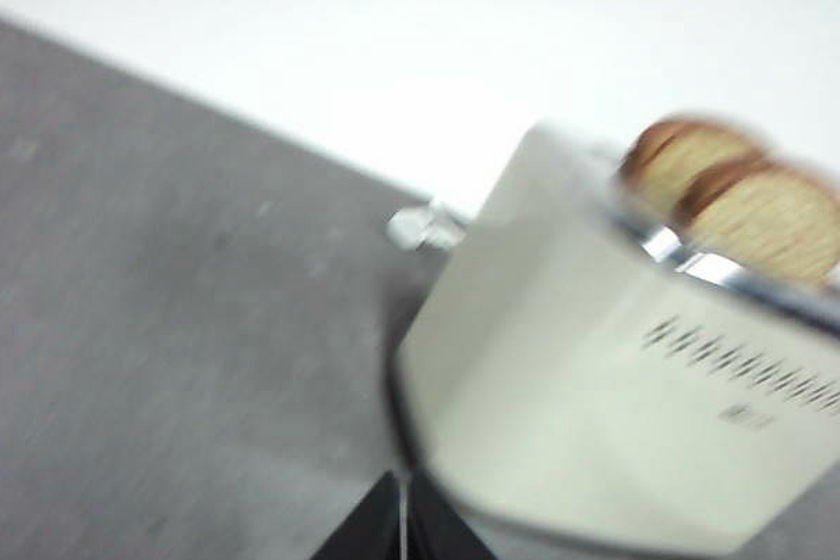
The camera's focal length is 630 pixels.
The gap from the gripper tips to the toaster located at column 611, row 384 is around 0.19 m.
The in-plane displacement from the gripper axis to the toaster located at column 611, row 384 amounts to 0.09 m to the right and 0.05 m down.
